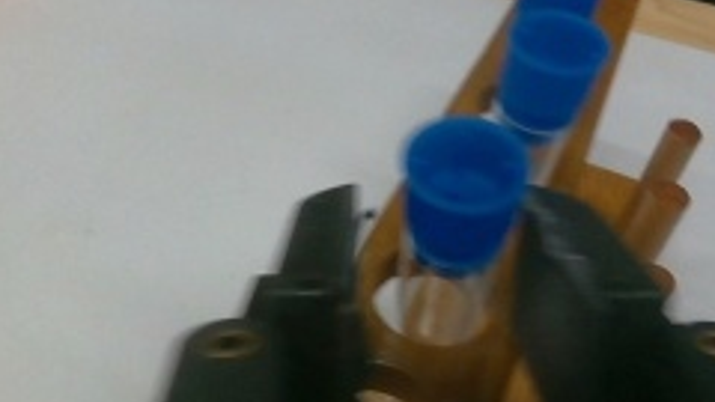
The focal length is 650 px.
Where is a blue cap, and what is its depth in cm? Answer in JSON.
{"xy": [466, 156], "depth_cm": 7.6}
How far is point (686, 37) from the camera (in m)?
0.384
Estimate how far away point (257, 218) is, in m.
0.242
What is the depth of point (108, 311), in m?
0.212
